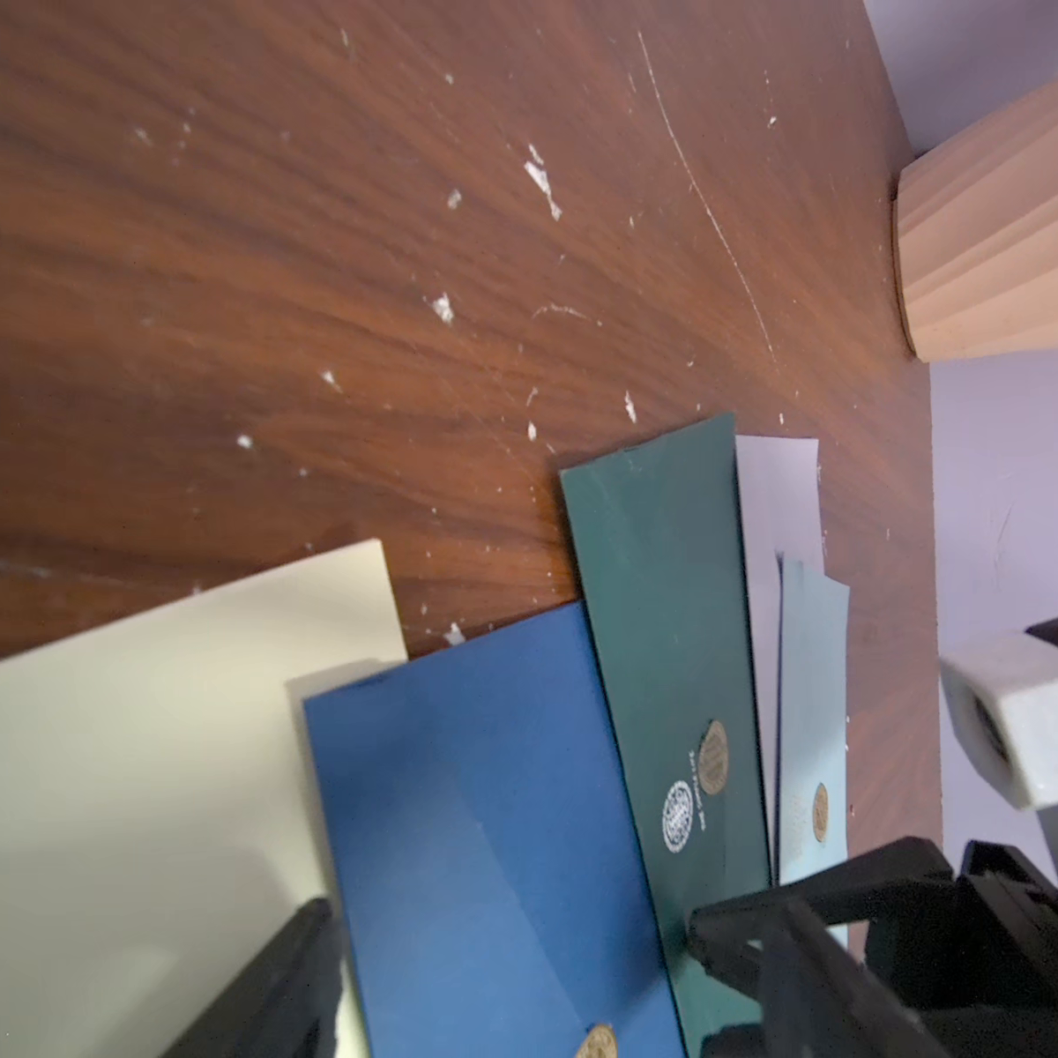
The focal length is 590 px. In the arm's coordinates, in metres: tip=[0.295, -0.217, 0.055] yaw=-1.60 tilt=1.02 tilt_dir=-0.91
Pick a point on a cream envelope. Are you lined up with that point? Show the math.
Cream envelope: at (19, 823)
Spot straight below the gripper: (423, 868)
Error right in the picture ≈ -0.061 m
Error up in the picture ≈ 0.019 m
Picture right, in the arm's axes = (cos(yaw), sin(yaw)) = (cos(-1.60), sin(-1.60)) = (-0.029, -1.000)
Picture up, in the arm's axes = (-sin(yaw), cos(yaw)) = (1.000, -0.029)
Move = error right × picture right + error up × picture up = -0.061 × (-0.029, -1.000) + 0.019 × (1.000, -0.029) = (0.021, 0.060) m
New position = tip + move = (0.295, -0.217) + (0.021, 0.060) = (0.316, -0.157) m
Length of the move = √(0.021² + 0.060²) = 0.064 m
Lined up (within 0.02 m)? 0.064 ≥ 0.02, so no
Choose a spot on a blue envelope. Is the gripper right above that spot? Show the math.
Blue envelope: at (478, 823)
Spot straight below the gripper: (423, 868)
Error right in the picture ≈ 0.014 m
Error up in the picture ≈ 0.004 m
Picture right, in the arm's axes = (cos(yaw), sin(yaw)) = (cos(-1.60), sin(-1.60)) = (-0.029, -1.000)
Picture up, in the arm's axes = (-sin(yaw), cos(yaw)) = (1.000, -0.029)
Move = error right × picture right + error up × picture up = 0.014 × (-0.029, -1.000) + 0.004 × (1.000, -0.029) = (0.004, -0.014) m
New position = tip + move = (0.295, -0.217) + (0.004, -0.014) = (0.299, -0.231) m
Length of the move = √(0.004² + (-0.014)²) = 0.015 m
Lined up (within 0.02 m)? 0.015 < 0.02, so yes
